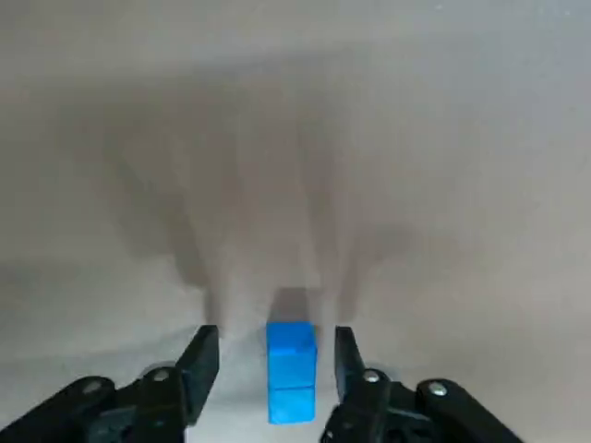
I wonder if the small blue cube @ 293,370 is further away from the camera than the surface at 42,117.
Yes.
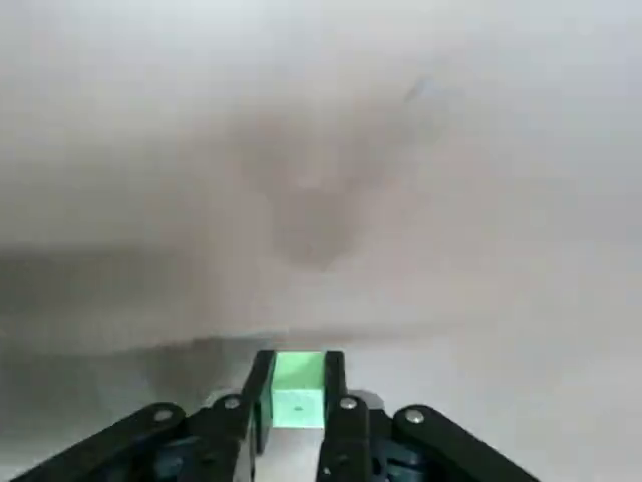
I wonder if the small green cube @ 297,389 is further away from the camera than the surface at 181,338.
No.
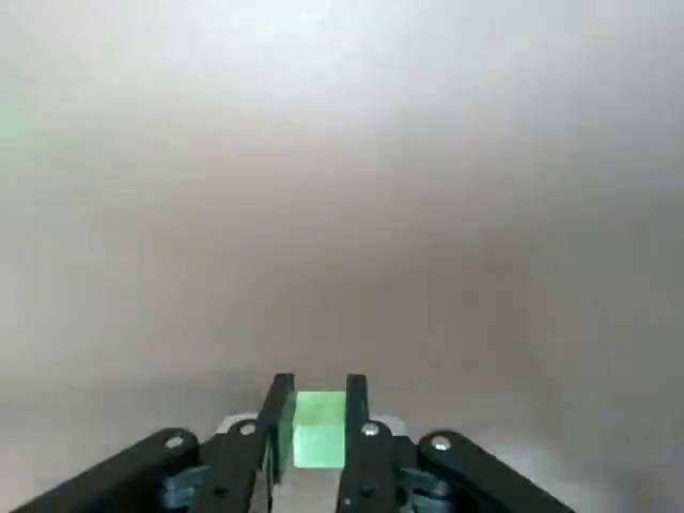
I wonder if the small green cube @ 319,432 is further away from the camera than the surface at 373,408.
No.
